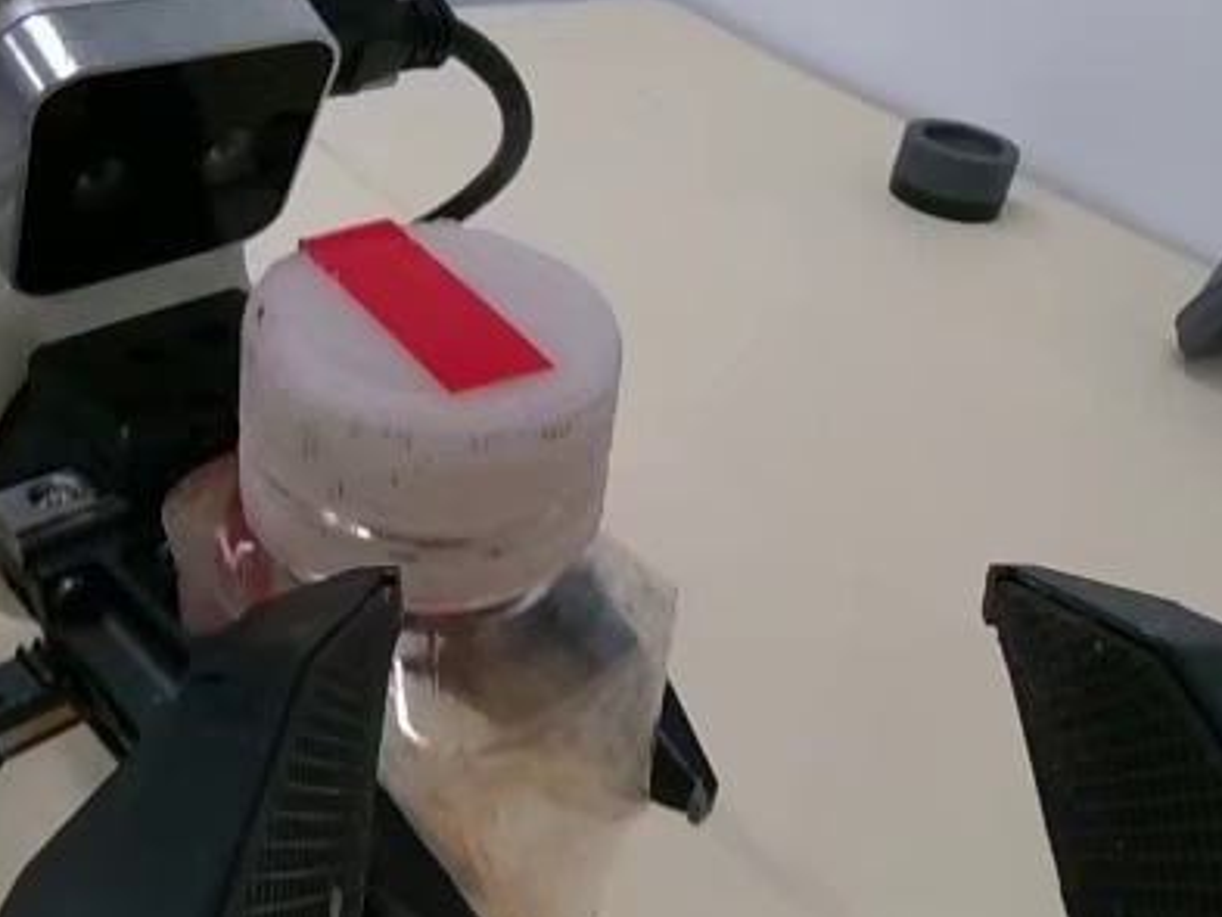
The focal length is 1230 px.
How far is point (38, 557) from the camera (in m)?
0.16
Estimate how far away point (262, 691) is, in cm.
7.6
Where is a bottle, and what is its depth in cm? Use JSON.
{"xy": [433, 365], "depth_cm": 12.2}
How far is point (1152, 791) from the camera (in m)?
0.08
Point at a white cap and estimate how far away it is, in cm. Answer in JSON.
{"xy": [467, 486], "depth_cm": 11.9}
